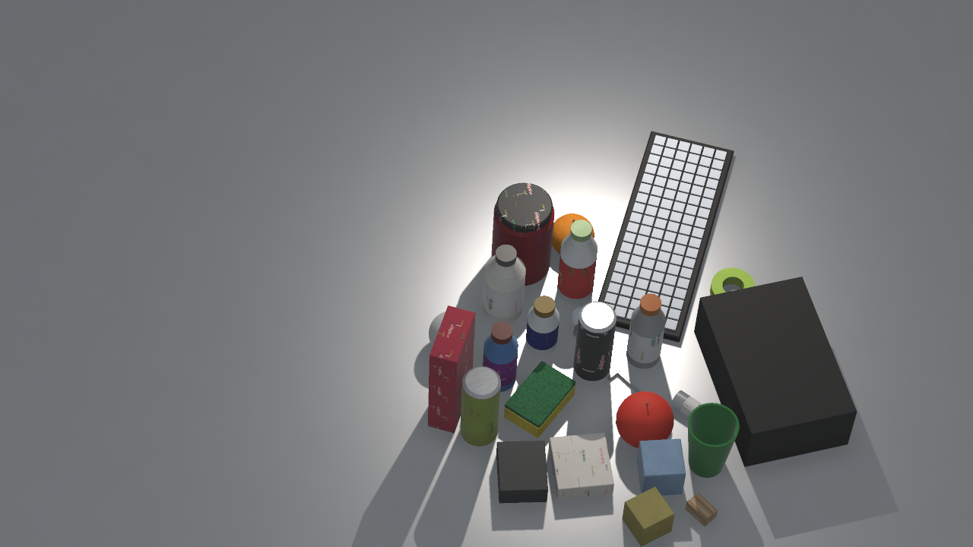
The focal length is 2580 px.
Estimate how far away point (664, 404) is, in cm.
359.4
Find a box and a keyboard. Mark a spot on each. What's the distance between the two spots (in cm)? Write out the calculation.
Box: pixel (521, 472), depth ≈ 356.2 cm
Keyboard: pixel (666, 229), depth ≈ 383.2 cm
Difference across the image ≈ 40.5 cm
Depth difference = 383.2 − 356.2 = 27.0 cm
Straight-line distance = √(difference across the image² + depth difference²) = √(40.5² + 27.0²) = 48.7 cm
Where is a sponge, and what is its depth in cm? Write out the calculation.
Location: (540, 399)
Edge pixels: (518, 425), (561, 373)
Apparent span = √((561 − 518)² + (425 − 373)²) = 67 px
Physical span ≈ 9.9 cm
Depth = focal length × physical span ÷ apparent span = 2580 × 9.9 ÷ 67 = 381.2 cm
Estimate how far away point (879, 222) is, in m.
3.868
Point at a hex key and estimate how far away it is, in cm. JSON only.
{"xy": [624, 379], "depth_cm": 368.9}
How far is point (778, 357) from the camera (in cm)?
361.8
